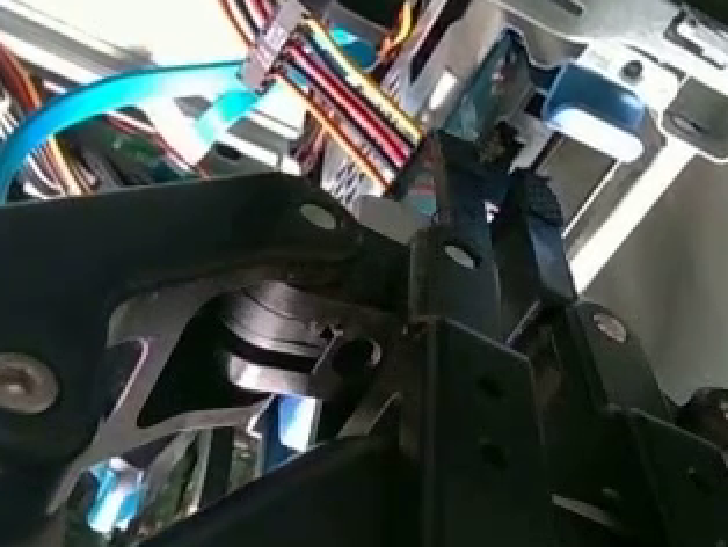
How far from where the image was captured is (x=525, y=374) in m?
0.096

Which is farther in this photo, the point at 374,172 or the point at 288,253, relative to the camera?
the point at 374,172

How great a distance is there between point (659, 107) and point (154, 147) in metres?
0.164

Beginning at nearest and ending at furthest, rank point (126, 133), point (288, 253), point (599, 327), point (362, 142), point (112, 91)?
point (288, 253)
point (599, 327)
point (362, 142)
point (112, 91)
point (126, 133)

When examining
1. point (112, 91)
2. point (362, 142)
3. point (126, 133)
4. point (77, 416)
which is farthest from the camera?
point (126, 133)

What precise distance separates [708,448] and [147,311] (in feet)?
0.203

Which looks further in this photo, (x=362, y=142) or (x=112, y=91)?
(x=112, y=91)

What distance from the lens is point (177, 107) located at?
254 millimetres

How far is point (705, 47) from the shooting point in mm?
130

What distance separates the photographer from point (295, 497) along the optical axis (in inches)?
3.07

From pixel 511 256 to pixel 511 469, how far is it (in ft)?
0.194

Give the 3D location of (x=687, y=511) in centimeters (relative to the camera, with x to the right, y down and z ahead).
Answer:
(3.1, 2.3, 8.8)

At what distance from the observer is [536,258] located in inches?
5.16

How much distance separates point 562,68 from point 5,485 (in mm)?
109

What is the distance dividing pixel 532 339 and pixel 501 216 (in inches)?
1.01

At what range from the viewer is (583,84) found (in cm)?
14.6

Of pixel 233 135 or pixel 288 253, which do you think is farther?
pixel 233 135

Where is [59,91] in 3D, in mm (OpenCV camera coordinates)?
(-101, -60, 308)

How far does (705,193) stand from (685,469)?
0.563 ft

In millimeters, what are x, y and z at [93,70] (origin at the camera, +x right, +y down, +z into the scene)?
(-90, -68, 309)

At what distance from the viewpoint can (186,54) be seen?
1.020 feet

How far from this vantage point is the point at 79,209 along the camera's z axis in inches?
3.64

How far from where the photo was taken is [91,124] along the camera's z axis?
263mm
